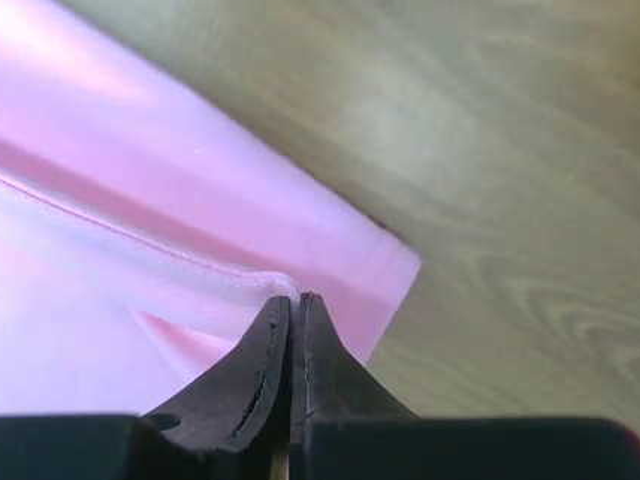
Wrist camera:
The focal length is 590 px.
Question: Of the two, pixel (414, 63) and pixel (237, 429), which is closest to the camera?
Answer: pixel (237, 429)

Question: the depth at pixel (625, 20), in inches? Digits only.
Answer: 7.5

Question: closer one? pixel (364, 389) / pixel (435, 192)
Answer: pixel (364, 389)

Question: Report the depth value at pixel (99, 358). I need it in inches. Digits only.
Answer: 8.5

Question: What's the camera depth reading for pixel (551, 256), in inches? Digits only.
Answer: 8.3

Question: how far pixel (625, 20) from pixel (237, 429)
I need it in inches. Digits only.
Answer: 7.5

